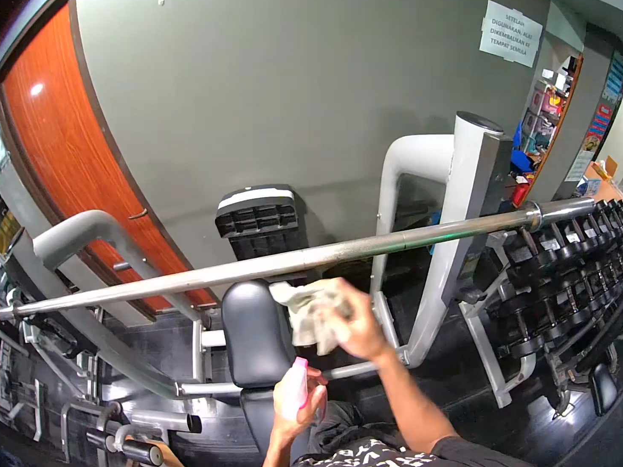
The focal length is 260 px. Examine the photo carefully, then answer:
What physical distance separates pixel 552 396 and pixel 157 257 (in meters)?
2.495

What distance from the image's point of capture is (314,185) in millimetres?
964

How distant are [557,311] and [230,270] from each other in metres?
1.399

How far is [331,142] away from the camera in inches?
34.30

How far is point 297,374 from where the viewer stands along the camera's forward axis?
307 mm

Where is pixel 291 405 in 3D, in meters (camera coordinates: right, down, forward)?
(-0.033, 0.228, 0.294)

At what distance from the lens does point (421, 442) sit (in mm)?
291

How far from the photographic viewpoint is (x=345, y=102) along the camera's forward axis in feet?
2.661

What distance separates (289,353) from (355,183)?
2.223 ft

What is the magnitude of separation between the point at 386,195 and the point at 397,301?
3.033ft

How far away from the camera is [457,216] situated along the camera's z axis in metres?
0.477

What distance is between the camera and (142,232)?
3.263 feet

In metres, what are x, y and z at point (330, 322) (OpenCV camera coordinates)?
(0.023, 0.112, 0.313)

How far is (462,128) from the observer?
38.3 centimetres

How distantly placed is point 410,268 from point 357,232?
1.440 feet

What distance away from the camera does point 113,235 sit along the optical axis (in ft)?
3.016

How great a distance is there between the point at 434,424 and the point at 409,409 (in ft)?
0.182

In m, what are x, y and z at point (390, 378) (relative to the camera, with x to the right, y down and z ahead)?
(0.108, 0.208, 0.318)
